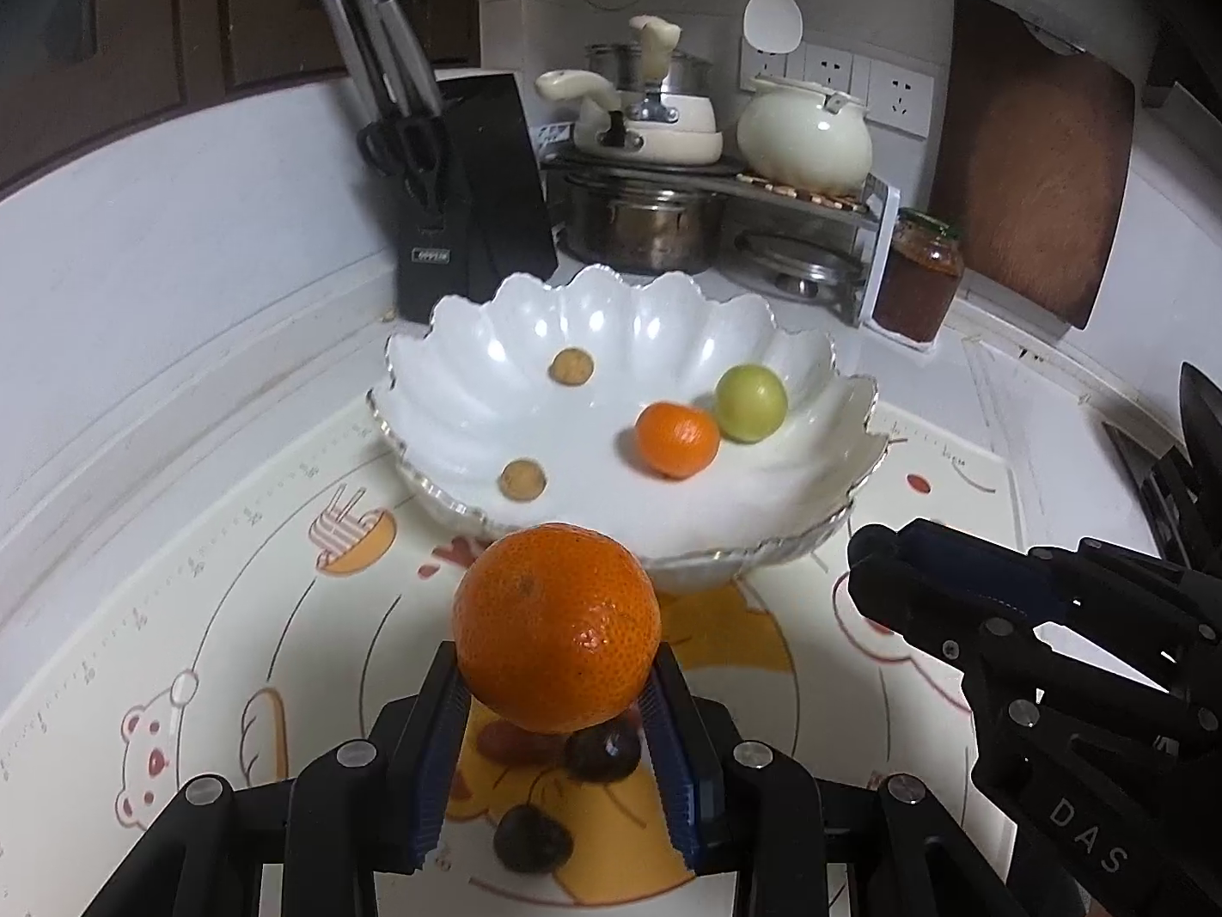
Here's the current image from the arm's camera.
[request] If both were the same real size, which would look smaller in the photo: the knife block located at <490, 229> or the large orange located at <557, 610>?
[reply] the knife block
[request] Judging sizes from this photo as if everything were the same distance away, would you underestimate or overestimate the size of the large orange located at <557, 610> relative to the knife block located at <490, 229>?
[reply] overestimate
